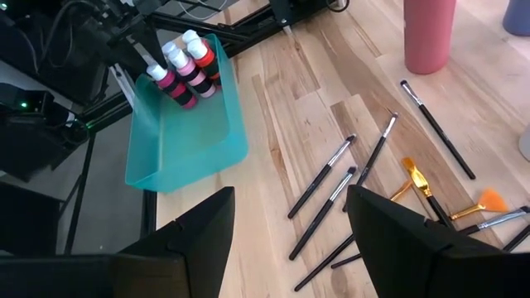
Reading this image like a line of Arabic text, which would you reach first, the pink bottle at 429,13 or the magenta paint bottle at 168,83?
the pink bottle
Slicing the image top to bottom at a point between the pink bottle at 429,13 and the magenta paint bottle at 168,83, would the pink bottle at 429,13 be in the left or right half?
right
